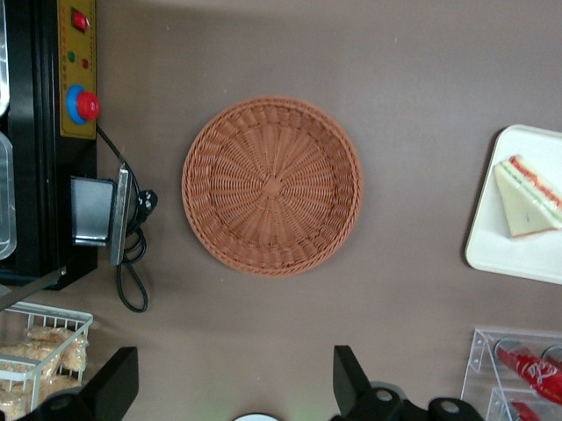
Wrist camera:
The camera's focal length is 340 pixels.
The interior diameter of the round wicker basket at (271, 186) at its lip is 27 cm.
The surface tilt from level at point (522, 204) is 88 degrees.
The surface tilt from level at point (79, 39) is 90 degrees.
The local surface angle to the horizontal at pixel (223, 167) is 3 degrees.
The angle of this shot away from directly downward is 9 degrees.
